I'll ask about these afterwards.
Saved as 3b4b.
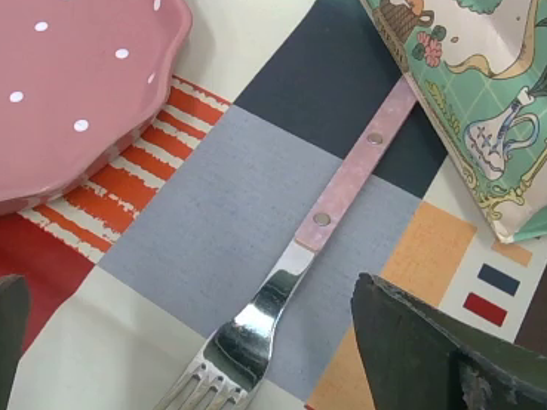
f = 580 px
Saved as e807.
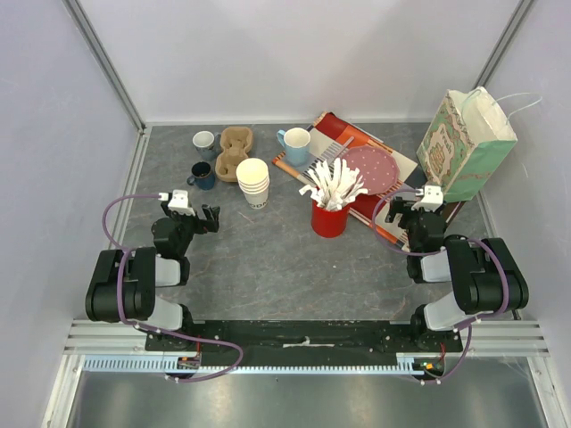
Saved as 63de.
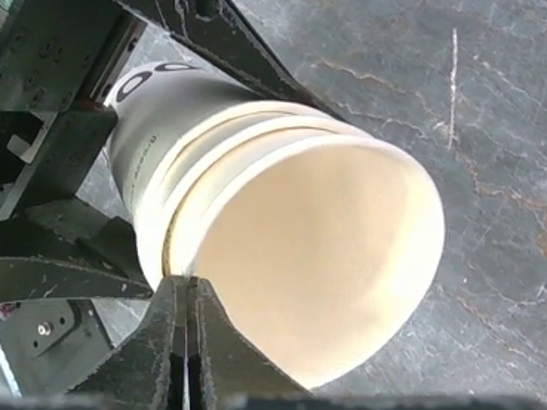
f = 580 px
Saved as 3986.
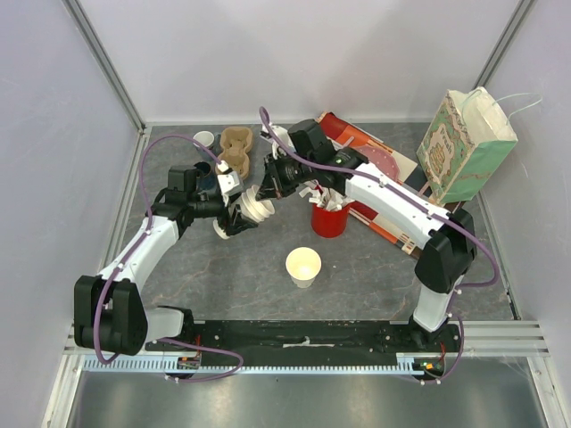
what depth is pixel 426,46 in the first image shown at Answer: About 9.5 inches.
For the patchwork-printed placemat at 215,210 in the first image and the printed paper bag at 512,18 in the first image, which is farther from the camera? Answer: The patchwork-printed placemat.
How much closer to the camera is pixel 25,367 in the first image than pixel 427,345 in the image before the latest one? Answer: 6.2 inches.
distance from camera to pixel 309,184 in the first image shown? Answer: About 9.6 inches.
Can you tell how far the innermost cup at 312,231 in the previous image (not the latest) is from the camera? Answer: About 7.8 inches.
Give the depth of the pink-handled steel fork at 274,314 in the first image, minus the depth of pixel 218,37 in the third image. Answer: 1.7 inches.
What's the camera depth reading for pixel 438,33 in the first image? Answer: About 9.2 inches.
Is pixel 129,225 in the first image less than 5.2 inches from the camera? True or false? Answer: False.
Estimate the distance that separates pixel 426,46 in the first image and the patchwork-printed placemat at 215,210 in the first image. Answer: About 4.2 inches.
